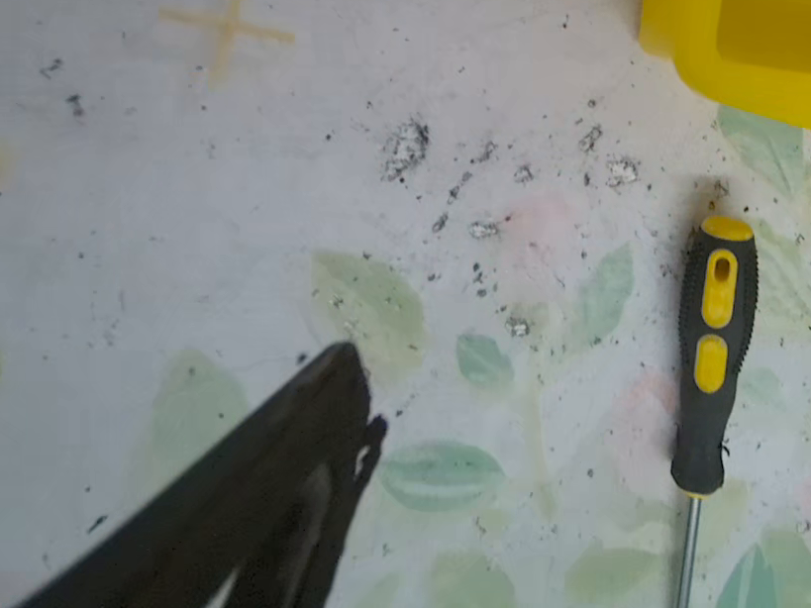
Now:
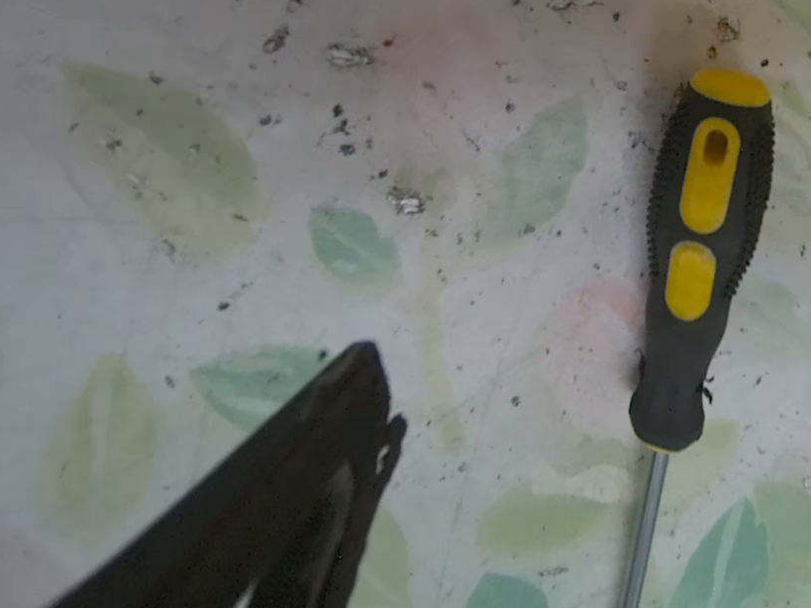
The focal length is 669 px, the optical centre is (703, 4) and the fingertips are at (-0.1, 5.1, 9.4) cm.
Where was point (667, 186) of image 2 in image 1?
[692, 299]
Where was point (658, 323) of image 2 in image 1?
[688, 401]
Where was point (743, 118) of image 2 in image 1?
[737, 248]
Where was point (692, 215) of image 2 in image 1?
[710, 316]
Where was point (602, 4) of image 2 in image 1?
[640, 180]
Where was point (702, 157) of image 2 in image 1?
[714, 276]
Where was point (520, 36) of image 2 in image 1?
[589, 206]
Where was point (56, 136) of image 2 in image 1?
[304, 300]
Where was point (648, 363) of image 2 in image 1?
[681, 435]
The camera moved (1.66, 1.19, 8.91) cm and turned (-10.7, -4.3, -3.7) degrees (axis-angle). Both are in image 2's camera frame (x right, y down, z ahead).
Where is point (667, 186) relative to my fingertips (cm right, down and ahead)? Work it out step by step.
Same point in image 1: (692, 299)
Lens distortion: small
Without the rotation = (692, 299) rotated by (10.7, 4.3, 3.7) degrees = (727, 160)
Shift in x = 727 - 667 = 60 px
Pixels from centre = 727 - 703 = 24 px
Depth = (focal length * move right - pixels from centre * move ahead) / shift = (669 * 1.66 - 24 * 8.91) / 60 = (1110.54 - 213.84) / 60 = 896.7 / 60 = 14.9 cm
Right of the camera ≈ -0.8 cm
Down from the camera ≈ 3.8 cm
From the fingertips = (right, down, depth) - fingertips = (-0.8, 3.8, 14.9) - (-0.1, 5.1, 9.4) = (-0.7, -1.3, 5.5) cm
If I closed now, would that point be between the fingertips? no
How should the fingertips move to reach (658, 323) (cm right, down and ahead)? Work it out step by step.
Same point in image 1: (688, 401)
Lens distortion: small, but non-square pixels can throw off triangulation
Depth ≈ 14.7 cm
Right of the camera ≈ -1.0 cm
Down from the camera ≈ 6.6 cm
From the fingertips = (right, down, depth) - fingertips = (-1.0, 6.6, 14.7) - (-0.1, 5.1, 9.4) = (-0.9, 1.5, 5.3) cm
If I closed now, would that point be between the fingertips? no
